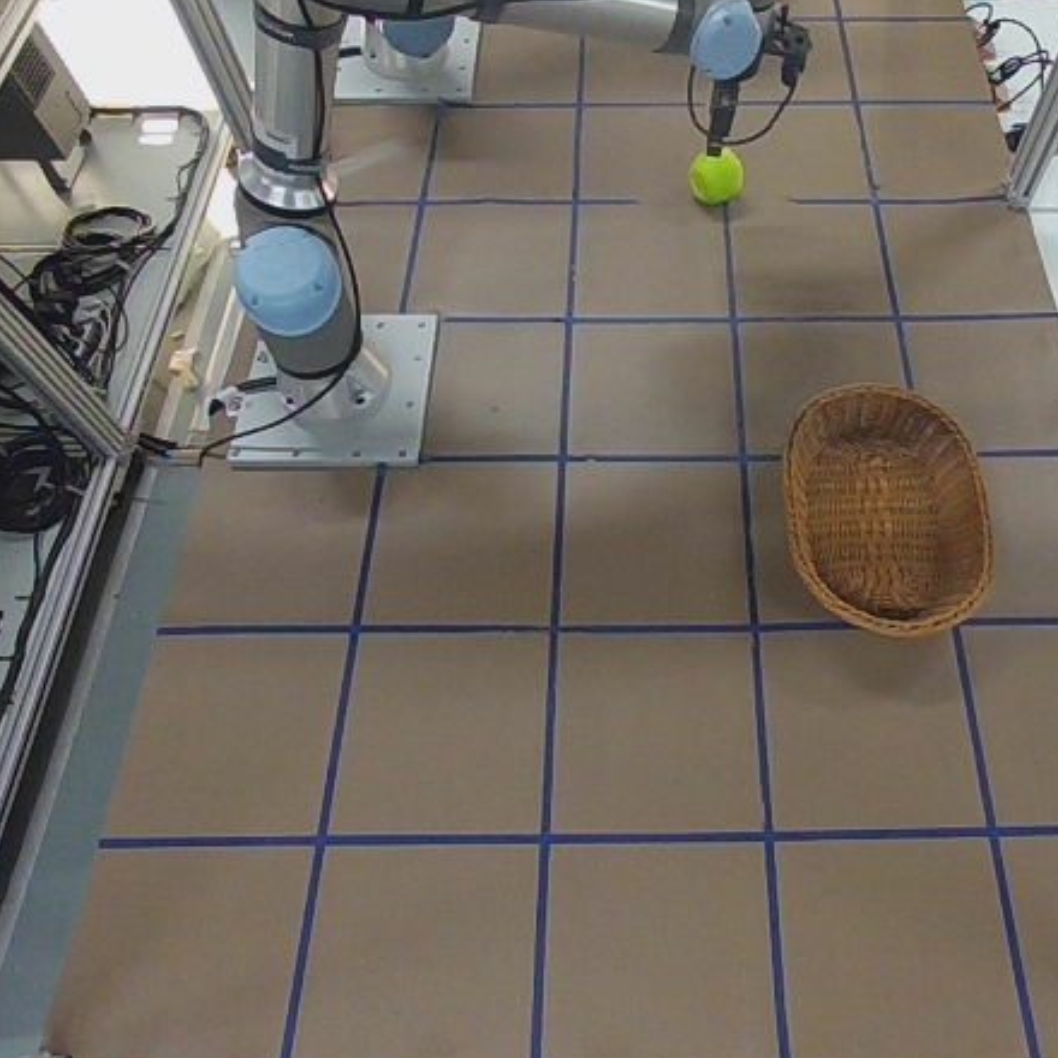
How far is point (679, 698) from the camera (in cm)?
102.1
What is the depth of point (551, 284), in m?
1.338
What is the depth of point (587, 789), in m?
0.971
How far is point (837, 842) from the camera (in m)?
0.941
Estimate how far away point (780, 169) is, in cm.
145.5
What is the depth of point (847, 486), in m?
1.138
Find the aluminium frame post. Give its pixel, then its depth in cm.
(1020, 191), 137.5 cm
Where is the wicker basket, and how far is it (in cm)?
(902, 547), 109.6 cm
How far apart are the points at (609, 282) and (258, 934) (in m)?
0.949
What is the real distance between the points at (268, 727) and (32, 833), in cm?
111.3
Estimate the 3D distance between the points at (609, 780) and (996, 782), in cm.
42.4
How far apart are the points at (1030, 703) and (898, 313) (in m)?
0.588
